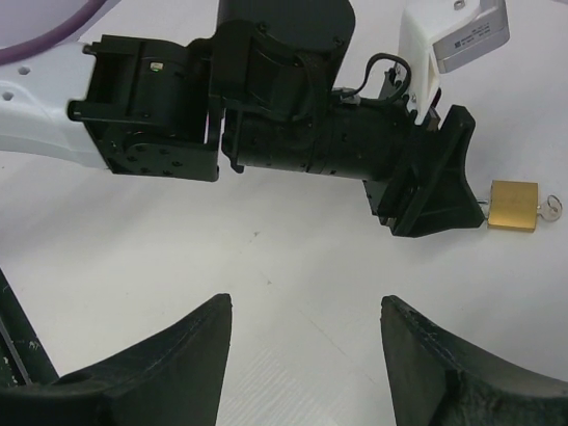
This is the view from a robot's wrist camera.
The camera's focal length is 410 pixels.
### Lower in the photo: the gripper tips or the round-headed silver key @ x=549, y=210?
The gripper tips.

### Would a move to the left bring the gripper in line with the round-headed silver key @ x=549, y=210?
No.

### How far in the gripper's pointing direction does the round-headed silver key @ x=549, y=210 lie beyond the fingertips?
18.9 centimeters.

